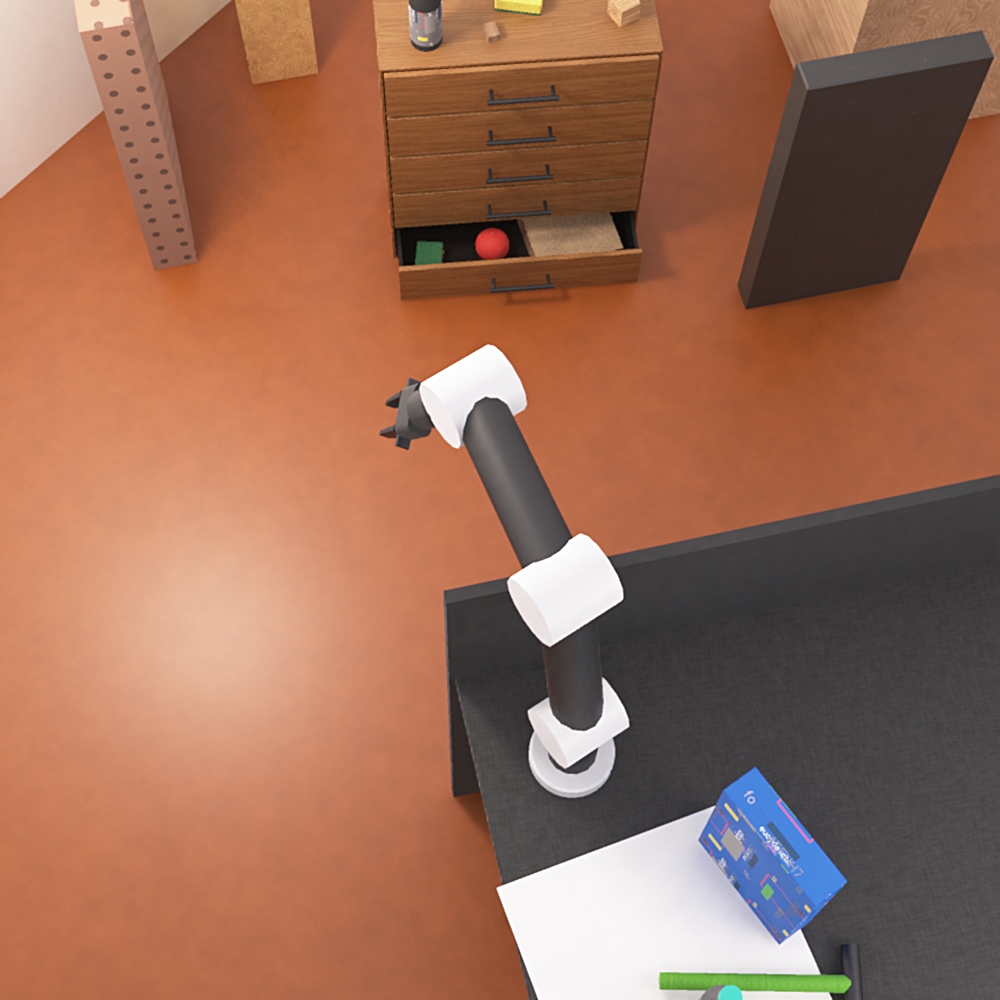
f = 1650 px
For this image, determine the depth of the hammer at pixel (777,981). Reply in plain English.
Estimated at 236 cm.
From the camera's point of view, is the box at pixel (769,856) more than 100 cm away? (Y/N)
Y
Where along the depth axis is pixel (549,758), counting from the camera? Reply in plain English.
248 cm.
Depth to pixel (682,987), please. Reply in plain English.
Around 236 cm.
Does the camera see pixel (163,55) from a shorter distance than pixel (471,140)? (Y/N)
N
